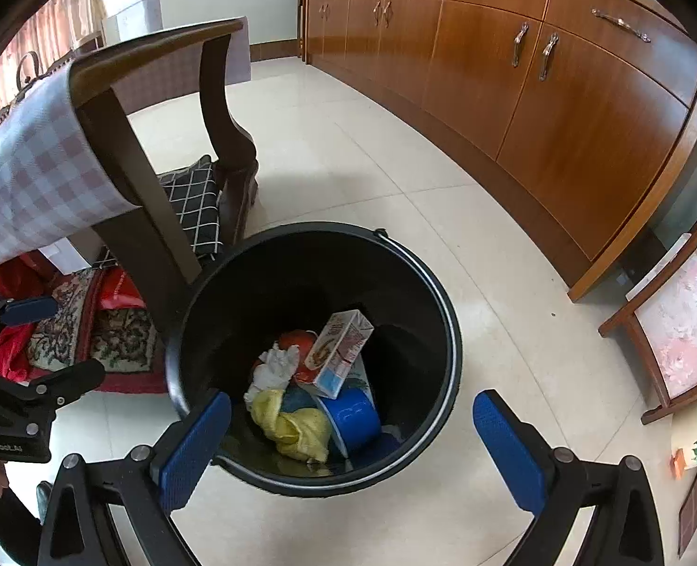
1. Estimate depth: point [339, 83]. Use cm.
137.2 centimetres
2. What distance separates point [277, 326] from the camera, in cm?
37.0 centimetres
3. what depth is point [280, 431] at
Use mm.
271 millimetres
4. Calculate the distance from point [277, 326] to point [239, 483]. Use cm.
24.5 centimetres
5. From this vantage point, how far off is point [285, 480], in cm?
14.8 centimetres
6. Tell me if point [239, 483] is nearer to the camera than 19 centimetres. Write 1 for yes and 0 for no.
0
